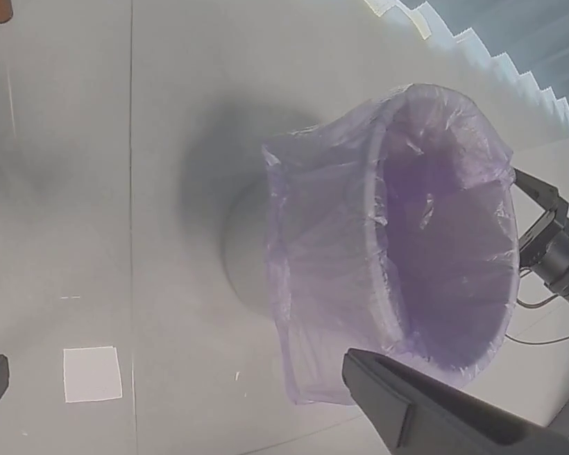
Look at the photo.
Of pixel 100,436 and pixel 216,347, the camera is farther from pixel 216,347.
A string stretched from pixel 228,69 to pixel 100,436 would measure 0.48 metres.
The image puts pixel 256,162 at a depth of 0.47 metres.
